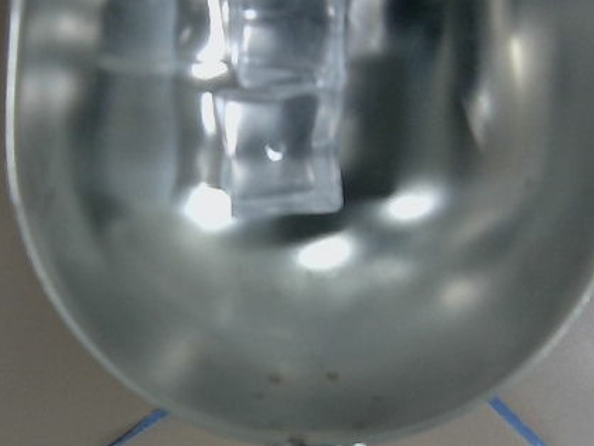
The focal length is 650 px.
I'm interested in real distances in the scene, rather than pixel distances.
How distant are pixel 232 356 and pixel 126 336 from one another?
20mm

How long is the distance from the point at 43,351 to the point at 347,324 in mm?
331

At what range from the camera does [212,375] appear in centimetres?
11.4

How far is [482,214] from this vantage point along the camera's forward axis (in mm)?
140

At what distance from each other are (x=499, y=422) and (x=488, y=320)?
18.04 inches

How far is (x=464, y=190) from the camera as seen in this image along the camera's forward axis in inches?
5.60

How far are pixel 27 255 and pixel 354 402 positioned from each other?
29.1 centimetres

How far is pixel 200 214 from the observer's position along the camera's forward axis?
13.3cm

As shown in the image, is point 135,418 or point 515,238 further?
point 135,418

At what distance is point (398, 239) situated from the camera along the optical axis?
5.31 inches

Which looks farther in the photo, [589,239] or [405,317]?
[589,239]

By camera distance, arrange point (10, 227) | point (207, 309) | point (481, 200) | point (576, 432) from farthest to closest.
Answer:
1. point (576, 432)
2. point (10, 227)
3. point (481, 200)
4. point (207, 309)

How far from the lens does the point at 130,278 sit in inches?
4.90

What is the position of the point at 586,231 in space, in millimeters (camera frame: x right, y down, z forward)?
(68, 2, 160)

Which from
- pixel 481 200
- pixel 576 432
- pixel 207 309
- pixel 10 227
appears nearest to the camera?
pixel 207 309

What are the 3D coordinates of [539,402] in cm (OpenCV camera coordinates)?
(19.6, 14.6, 53.7)

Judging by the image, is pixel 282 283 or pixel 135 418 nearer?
pixel 282 283

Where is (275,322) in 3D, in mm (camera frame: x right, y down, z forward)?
(-4, 18, 121)

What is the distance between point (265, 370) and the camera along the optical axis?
0.376ft

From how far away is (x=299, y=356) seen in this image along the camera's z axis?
117 mm

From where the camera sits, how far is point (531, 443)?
57.4 centimetres
